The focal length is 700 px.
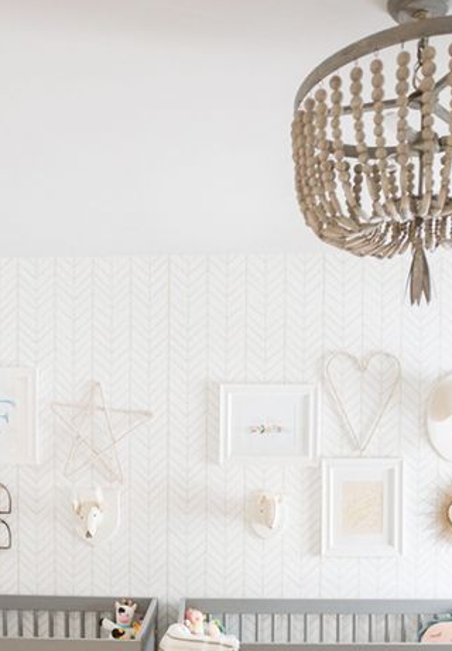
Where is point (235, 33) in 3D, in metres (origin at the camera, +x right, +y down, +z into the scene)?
(0.01, -0.58, 1.52)

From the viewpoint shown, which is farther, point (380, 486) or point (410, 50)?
point (380, 486)

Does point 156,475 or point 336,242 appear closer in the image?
point 336,242

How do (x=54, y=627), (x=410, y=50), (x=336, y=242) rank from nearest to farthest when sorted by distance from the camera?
(x=336, y=242) < (x=410, y=50) < (x=54, y=627)

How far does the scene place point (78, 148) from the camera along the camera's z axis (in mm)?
2083

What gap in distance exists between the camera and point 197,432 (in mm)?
3115

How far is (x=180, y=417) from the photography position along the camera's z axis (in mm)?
3122

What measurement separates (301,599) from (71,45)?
2407 mm

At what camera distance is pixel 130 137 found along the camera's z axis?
2.03 m

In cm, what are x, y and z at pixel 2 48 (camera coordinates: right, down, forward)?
(-47, -58, 154)

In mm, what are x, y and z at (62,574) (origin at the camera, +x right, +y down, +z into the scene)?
(-739, 1127, 3016)

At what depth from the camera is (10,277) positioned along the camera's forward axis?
3195 mm

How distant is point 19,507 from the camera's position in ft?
10.00

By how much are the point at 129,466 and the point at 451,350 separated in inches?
60.2

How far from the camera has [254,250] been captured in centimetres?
319

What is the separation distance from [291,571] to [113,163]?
6.26 ft

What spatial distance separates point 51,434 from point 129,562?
2.24 ft

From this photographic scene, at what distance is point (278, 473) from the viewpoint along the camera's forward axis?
122 inches

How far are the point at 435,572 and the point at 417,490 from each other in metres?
0.37

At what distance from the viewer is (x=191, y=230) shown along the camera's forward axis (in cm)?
288

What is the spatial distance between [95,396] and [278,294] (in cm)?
95

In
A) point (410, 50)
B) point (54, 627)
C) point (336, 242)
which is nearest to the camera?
point (336, 242)

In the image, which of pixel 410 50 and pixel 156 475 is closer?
pixel 410 50
